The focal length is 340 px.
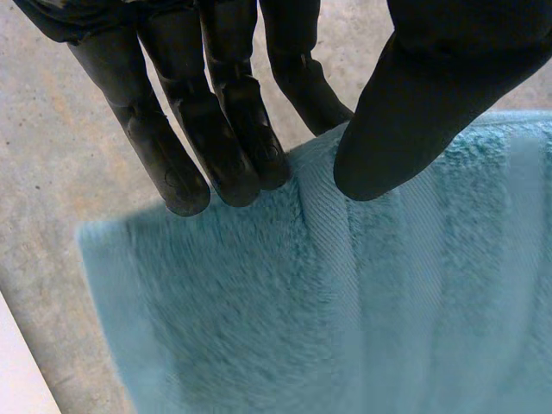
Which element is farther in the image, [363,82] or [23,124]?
[363,82]

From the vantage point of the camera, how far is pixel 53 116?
61.3cm

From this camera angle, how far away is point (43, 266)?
601 mm

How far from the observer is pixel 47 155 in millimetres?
609

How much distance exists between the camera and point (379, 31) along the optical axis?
0.716m

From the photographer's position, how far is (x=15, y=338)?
0.560 metres

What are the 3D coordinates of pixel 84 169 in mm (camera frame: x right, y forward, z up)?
(-354, 617, 74)

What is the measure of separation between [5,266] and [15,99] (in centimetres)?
29.9

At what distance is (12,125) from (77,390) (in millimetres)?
489

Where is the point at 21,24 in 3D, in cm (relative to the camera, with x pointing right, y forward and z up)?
(-46.5, 61.2, 33.7)

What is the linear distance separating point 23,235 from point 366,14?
79.8 centimetres

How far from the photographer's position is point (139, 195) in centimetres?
62.9

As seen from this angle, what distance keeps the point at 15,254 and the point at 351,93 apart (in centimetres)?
70.4

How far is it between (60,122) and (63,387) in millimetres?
479

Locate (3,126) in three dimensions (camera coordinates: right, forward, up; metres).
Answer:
(-0.489, 0.600, 0.149)

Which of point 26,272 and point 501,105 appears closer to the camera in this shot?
point 26,272

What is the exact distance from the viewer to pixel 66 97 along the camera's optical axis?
2.026 feet

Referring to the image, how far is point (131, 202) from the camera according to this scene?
627mm

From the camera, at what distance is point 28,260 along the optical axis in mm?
598

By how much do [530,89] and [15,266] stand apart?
1120mm
